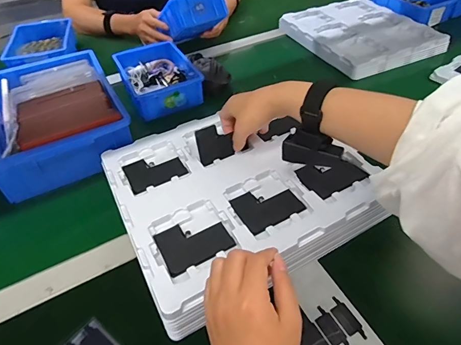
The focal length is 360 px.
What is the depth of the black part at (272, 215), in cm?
45.3
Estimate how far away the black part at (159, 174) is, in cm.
51.3
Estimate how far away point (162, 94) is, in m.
0.713
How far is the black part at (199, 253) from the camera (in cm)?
41.6
